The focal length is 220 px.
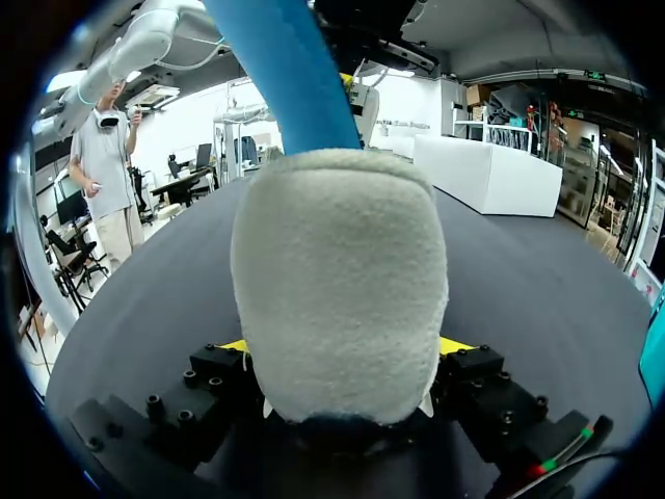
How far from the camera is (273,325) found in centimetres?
5.3

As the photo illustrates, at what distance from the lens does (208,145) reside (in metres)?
1.564

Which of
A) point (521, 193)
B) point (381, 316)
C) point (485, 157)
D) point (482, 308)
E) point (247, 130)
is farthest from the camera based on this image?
point (247, 130)

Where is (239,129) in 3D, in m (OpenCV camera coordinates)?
(-1.006, -1.171, 1.591)

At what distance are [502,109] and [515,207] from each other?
138.85 inches

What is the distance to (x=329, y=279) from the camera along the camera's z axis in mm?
49

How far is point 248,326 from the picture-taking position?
5.7 cm

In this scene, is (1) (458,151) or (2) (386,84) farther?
(2) (386,84)

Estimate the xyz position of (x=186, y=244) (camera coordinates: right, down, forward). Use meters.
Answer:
(-0.252, -0.017, 0.272)

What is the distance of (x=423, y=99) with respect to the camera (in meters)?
3.583

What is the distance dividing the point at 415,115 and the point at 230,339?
4.884 meters

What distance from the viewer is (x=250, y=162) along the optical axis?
92.82 inches

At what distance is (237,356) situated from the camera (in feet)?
0.232

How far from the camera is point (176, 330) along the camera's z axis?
13.7 centimetres

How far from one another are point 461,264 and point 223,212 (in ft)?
1.416

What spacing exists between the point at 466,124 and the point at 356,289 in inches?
202.15

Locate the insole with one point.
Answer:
(275,74)

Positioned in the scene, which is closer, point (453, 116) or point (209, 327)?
point (209, 327)
